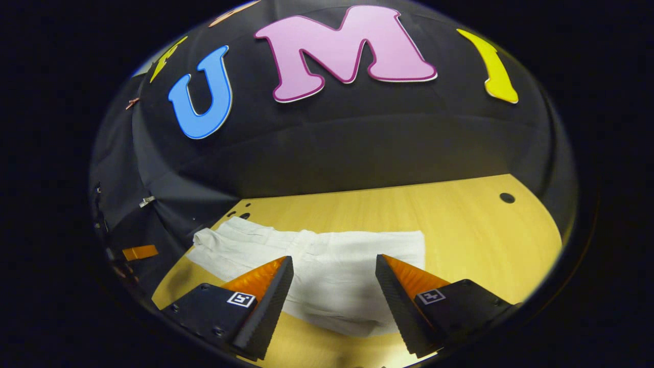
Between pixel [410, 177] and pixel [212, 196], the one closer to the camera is pixel [410, 177].
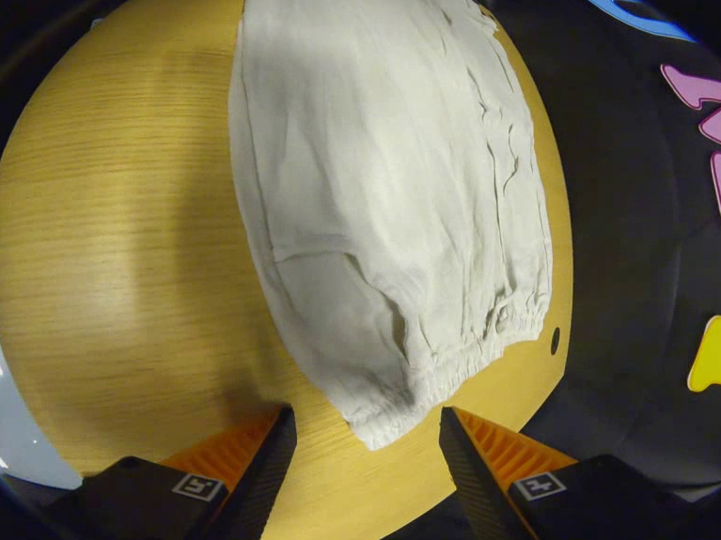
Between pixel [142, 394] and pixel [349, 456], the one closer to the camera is pixel [142, 394].
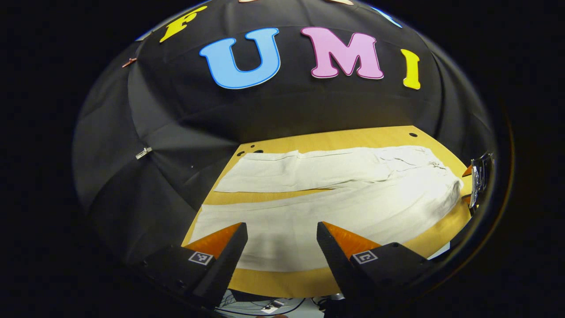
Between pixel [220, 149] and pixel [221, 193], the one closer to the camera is pixel [221, 193].
